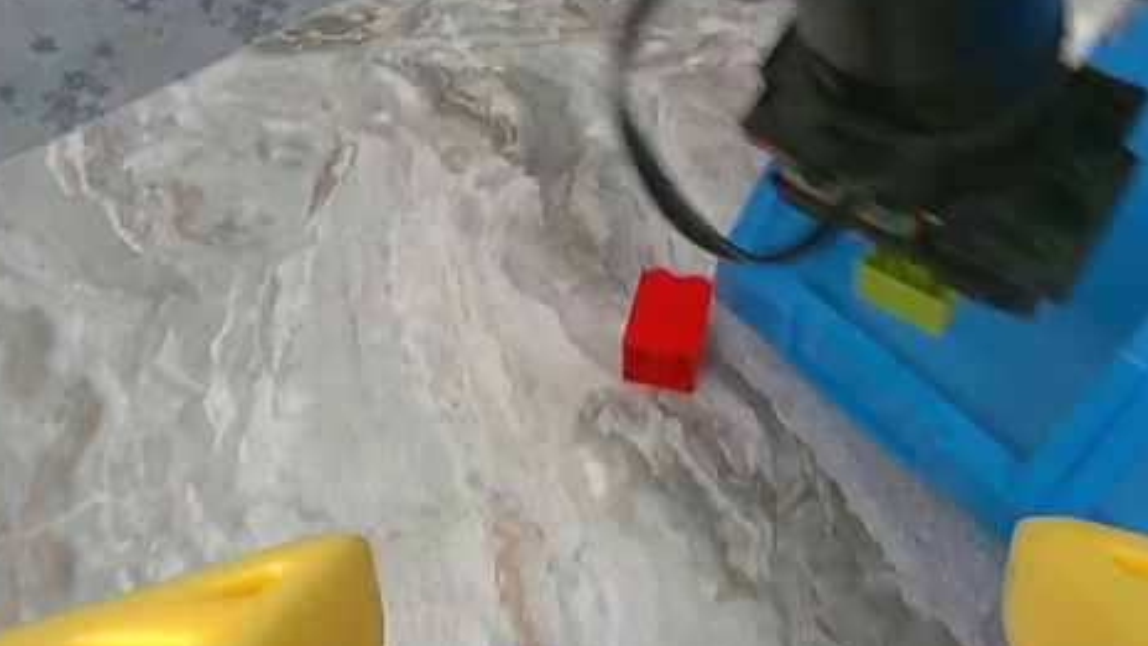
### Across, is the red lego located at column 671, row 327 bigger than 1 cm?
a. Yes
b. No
a.

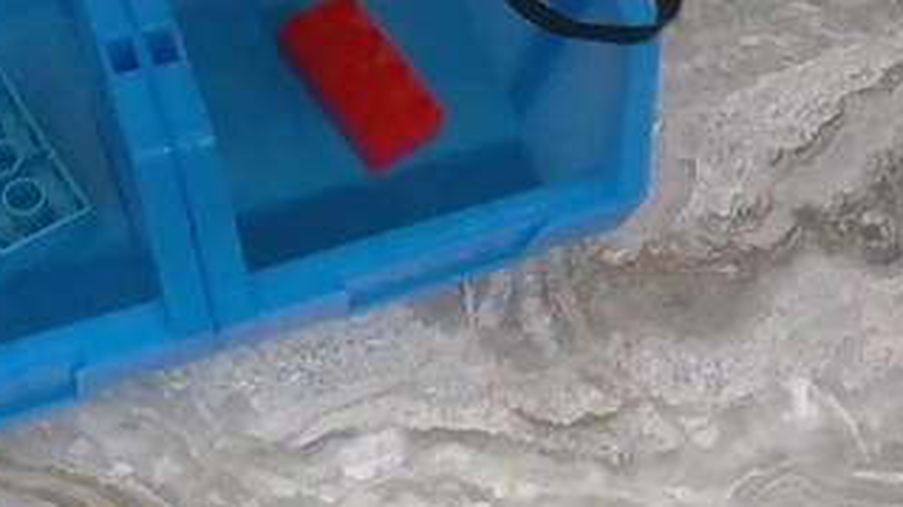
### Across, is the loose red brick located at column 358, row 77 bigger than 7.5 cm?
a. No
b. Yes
a.

